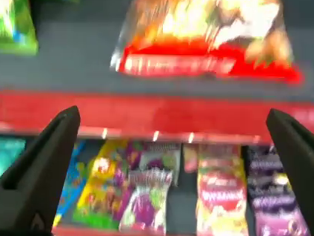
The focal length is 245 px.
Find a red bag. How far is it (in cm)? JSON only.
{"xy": [205, 33], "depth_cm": 21.5}
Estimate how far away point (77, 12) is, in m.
0.334
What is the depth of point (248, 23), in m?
0.209
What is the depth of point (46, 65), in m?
0.253
